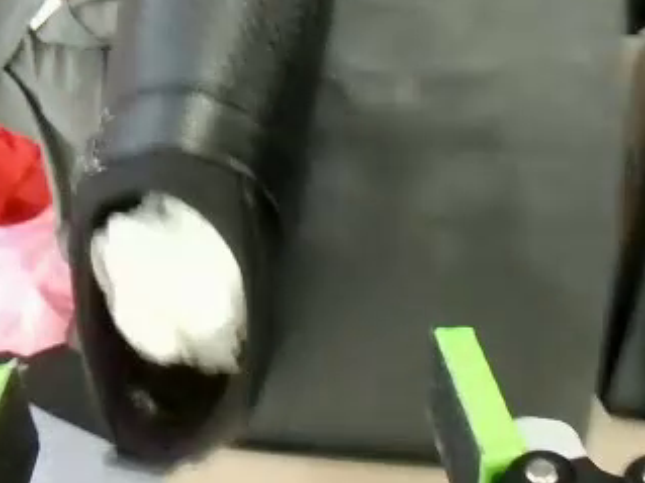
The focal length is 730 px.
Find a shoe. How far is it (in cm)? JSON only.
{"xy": [225, 7], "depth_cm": 24.8}
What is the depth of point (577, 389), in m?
0.283
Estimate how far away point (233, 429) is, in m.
0.255
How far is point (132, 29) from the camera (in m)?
0.263
